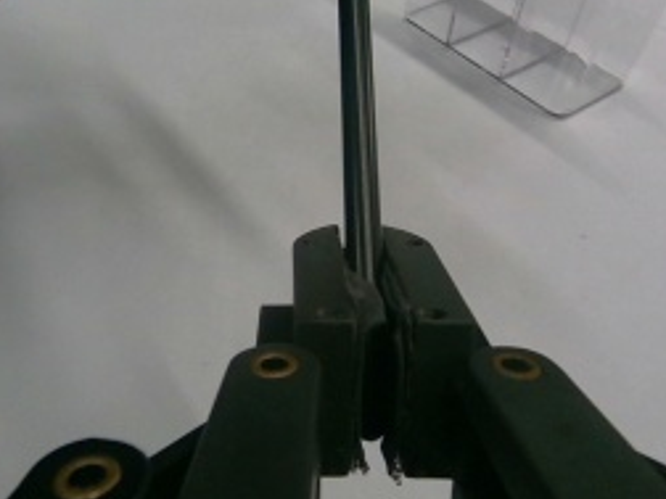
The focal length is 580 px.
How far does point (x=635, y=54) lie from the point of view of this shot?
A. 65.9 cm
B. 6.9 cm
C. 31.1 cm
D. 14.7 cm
C.
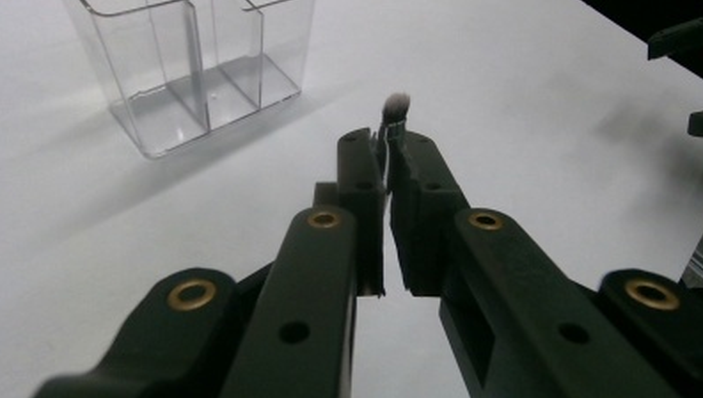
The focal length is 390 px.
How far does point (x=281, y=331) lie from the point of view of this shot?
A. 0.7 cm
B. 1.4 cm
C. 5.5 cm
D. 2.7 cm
C.
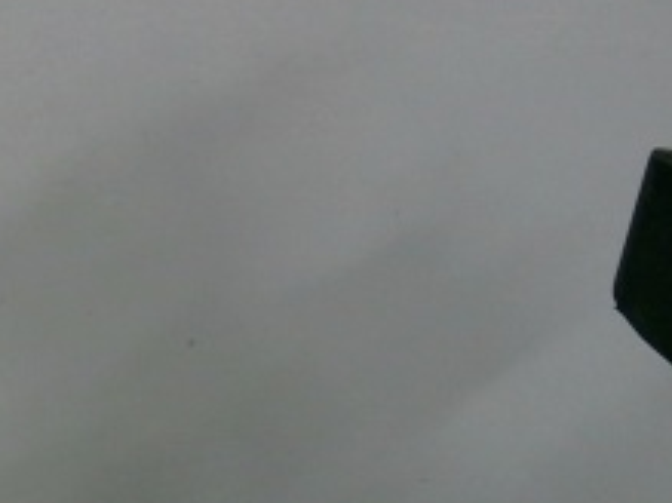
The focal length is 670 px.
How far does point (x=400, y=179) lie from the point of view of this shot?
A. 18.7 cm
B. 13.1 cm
A.
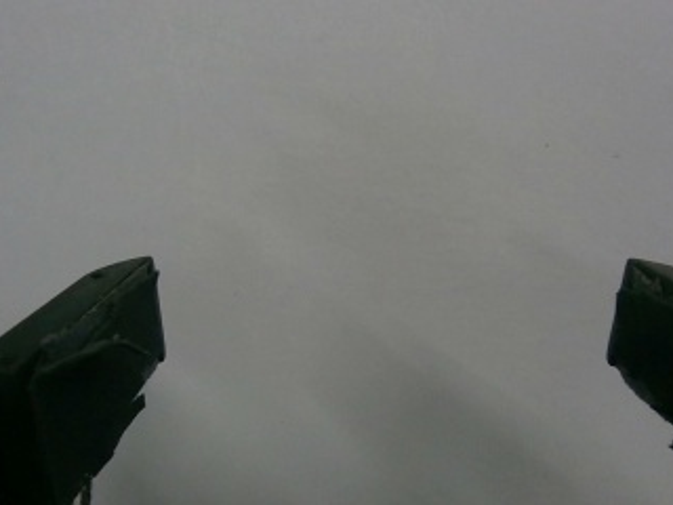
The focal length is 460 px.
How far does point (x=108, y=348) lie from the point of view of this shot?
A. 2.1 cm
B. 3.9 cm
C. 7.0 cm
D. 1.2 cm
C.
